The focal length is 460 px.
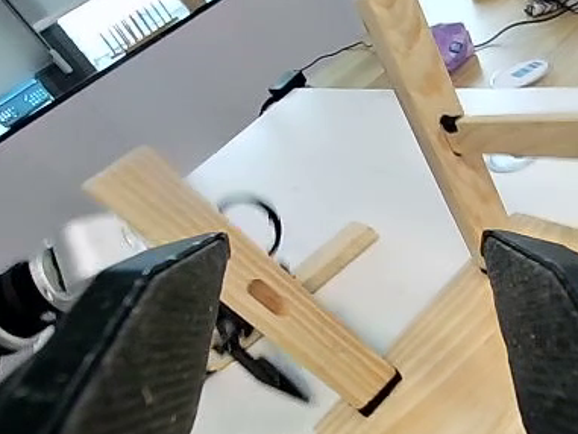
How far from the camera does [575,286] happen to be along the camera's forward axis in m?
0.063

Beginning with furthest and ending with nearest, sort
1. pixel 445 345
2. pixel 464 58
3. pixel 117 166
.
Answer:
pixel 464 58
pixel 445 345
pixel 117 166

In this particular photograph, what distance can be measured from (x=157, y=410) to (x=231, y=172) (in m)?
0.832

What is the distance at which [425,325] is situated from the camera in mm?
333

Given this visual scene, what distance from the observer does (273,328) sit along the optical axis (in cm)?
27.2

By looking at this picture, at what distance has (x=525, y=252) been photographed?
0.078m

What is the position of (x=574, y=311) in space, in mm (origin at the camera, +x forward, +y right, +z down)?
(60, 40, 13)

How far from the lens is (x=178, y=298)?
8.0cm

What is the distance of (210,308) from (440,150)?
236 mm

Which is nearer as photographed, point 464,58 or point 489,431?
point 489,431

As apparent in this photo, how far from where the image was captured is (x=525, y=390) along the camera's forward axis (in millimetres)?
77

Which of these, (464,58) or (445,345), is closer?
(445,345)

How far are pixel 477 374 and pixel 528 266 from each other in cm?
23.9

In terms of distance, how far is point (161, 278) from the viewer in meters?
0.076

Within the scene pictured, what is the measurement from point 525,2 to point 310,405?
30.71 inches

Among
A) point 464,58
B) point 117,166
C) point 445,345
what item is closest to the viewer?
point 117,166

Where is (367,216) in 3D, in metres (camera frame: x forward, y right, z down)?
(0.536, 0.093, -0.001)

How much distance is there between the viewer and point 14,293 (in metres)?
0.377

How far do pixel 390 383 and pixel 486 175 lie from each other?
0.520ft

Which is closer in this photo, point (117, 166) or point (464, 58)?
point (117, 166)

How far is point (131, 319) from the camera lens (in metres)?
0.067

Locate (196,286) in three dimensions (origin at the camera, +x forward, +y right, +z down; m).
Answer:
(0.089, -0.017, 0.013)
